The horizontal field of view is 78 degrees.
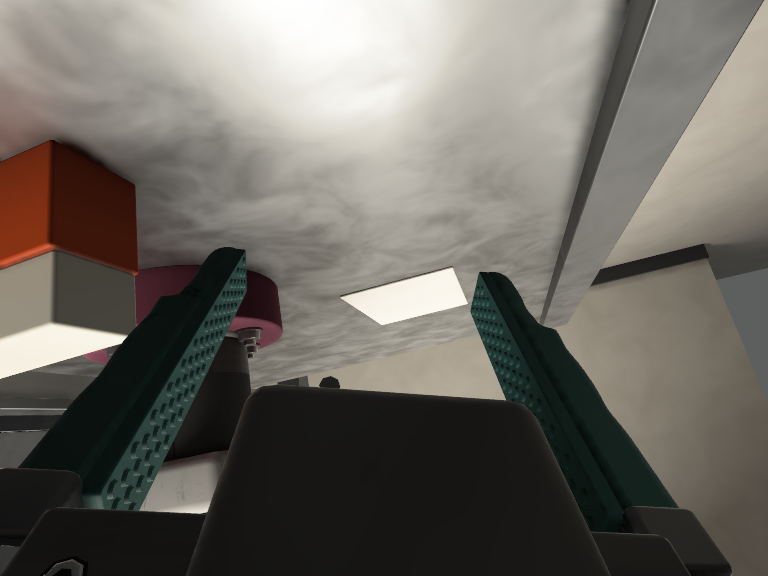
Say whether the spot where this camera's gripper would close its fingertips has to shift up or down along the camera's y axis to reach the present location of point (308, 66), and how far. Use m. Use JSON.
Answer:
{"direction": "up", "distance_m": 0.095}

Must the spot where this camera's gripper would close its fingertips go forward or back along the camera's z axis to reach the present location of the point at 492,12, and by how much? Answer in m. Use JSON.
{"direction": "forward", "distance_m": 0.029}

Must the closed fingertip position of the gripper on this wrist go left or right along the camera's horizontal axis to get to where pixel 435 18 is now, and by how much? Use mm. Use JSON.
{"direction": "right", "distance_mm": 29}

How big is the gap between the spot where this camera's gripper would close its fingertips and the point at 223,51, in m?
0.11

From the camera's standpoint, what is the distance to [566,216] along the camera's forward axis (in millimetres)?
432

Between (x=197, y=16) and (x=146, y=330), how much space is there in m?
0.13

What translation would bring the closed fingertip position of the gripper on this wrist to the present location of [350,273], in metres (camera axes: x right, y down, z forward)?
(-0.026, -0.012, 0.299)

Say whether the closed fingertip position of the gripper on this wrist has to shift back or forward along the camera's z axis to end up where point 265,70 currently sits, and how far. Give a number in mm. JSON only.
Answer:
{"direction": "forward", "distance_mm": 36}

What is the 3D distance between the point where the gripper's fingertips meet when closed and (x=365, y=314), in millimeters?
464

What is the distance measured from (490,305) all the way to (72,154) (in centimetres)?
21.0

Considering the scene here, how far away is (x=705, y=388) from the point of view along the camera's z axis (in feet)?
12.07

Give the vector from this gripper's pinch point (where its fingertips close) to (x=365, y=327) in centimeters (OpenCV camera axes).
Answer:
(-2.0, 6.1, 53.4)

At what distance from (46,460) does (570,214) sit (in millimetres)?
421

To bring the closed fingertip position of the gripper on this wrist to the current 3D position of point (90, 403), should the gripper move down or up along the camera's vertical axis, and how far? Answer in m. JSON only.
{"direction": "down", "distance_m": 0.024}

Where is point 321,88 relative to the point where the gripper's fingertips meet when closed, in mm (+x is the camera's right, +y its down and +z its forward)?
(-22, -91, 52)

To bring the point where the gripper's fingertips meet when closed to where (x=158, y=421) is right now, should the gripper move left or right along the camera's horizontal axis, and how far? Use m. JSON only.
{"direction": "left", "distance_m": 0.037}

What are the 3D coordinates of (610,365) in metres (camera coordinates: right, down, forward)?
(1.866, 0.638, 3.892)

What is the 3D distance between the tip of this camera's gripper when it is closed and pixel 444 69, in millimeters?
121

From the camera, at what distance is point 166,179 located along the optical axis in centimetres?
26.5

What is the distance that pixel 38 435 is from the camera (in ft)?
2.71
